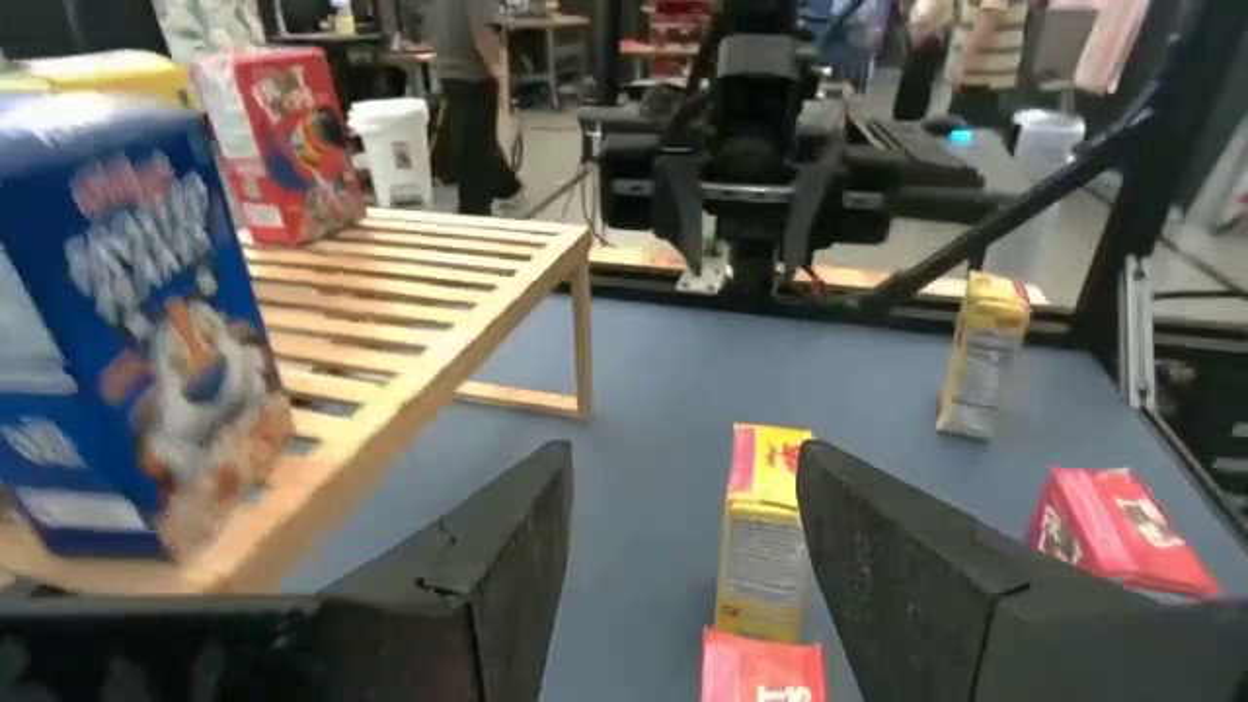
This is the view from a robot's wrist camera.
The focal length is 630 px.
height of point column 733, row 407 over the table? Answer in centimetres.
0.0 cm
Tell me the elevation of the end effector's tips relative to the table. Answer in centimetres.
25.3 cm
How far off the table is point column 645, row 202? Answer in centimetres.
20.7 cm
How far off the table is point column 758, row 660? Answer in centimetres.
12.8 cm
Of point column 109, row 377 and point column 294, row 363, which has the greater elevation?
point column 109, row 377
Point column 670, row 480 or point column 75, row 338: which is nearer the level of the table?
point column 670, row 480
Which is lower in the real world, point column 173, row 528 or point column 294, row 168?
point column 173, row 528
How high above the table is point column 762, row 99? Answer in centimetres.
26.8 cm
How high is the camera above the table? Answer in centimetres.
32.5 cm
